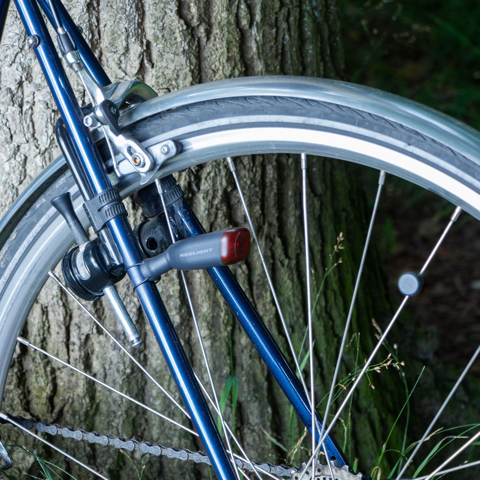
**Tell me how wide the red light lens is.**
Approx. 2.8 cm.

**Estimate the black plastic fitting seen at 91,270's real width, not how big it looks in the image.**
Approx. 5.7 cm.

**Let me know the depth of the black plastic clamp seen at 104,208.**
Approx. 69.6 cm.

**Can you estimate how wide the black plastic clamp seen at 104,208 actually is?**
Approx. 3.6 cm.

